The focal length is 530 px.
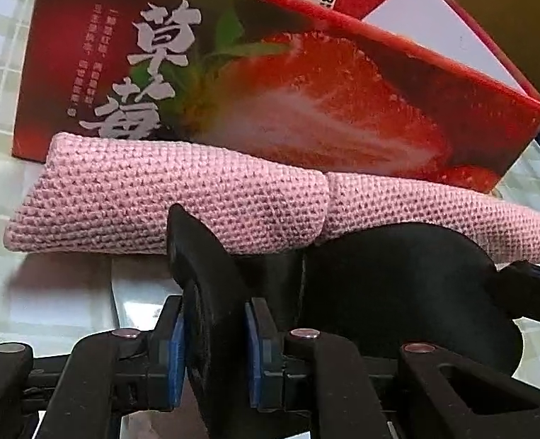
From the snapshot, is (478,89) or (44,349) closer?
(44,349)

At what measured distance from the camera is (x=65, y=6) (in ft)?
0.664

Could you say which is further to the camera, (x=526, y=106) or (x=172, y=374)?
(x=526, y=106)

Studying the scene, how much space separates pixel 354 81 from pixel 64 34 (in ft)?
0.467

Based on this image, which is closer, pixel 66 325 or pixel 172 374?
pixel 172 374

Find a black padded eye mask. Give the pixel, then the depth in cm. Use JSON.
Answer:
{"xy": [406, 293], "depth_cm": 21.8}

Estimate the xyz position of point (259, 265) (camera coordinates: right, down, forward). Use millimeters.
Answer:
(-5, 21, 236)

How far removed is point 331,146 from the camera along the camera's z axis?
28.9cm

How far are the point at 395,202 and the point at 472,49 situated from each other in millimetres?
193

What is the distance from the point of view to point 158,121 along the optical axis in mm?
257

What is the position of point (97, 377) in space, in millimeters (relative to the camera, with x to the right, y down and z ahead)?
(-29, 27, 84)

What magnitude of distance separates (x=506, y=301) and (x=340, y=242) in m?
0.082

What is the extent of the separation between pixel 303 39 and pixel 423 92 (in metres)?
0.078

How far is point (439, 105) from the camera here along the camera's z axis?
281 mm

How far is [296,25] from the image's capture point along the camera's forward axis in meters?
0.230

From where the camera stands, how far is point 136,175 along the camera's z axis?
201 millimetres

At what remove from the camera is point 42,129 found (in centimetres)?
24.9

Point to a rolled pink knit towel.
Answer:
(194, 194)

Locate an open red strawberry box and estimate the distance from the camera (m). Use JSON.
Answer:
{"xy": [278, 74], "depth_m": 0.249}

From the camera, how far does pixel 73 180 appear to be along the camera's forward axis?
189 mm
